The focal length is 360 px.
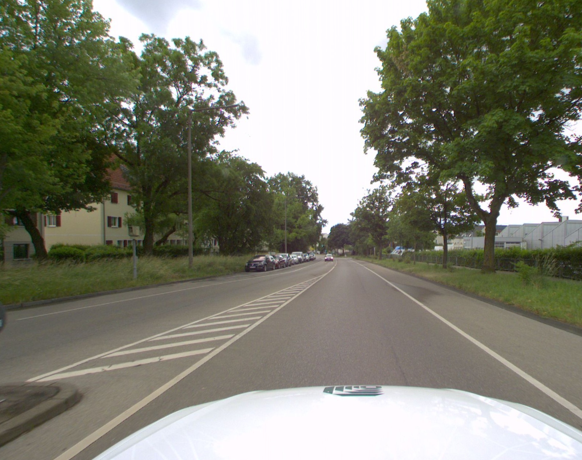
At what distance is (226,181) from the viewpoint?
31.7 metres

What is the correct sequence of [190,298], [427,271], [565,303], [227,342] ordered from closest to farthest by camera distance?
[227,342] → [565,303] → [190,298] → [427,271]

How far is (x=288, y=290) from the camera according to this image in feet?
49.6

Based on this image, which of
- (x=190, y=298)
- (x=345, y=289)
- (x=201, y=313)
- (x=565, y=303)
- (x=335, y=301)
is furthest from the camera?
(x=345, y=289)

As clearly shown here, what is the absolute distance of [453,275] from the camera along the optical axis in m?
16.6

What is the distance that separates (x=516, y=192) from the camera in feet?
48.2

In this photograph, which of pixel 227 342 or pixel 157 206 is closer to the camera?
pixel 227 342

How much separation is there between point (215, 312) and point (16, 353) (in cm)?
431

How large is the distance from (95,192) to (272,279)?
51.0ft

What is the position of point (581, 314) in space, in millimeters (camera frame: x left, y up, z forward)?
(-5892, -1672, 6312)

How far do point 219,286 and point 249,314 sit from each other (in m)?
9.42

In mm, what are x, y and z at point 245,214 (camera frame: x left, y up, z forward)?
(4818, 1649, 42079)

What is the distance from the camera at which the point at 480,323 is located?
710 centimetres

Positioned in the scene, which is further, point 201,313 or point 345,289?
point 345,289

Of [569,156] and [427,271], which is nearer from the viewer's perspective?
[569,156]

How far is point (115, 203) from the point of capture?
48107 millimetres

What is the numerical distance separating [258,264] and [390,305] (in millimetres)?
22249

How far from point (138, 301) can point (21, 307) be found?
10.5 feet

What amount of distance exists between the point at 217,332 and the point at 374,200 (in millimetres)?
50001

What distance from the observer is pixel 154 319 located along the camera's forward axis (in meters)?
9.77

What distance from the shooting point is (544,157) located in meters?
11.7

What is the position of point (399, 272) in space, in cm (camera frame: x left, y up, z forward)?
(-851, -321, 2646)

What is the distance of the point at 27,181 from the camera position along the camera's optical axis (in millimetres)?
15382
